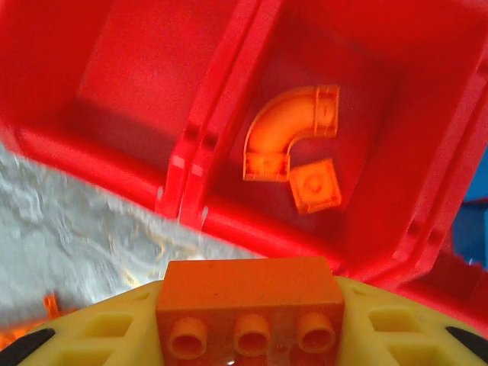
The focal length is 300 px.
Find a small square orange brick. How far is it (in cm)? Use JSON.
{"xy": [316, 186], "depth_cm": 21.1}
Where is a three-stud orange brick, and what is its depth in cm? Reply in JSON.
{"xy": [252, 305], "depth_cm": 7.3}
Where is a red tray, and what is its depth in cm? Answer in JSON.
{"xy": [244, 227], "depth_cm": 18.1}
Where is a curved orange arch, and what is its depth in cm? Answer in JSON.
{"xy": [290, 131], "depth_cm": 20.4}
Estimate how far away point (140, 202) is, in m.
0.191
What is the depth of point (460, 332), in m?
0.060
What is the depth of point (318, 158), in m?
0.222
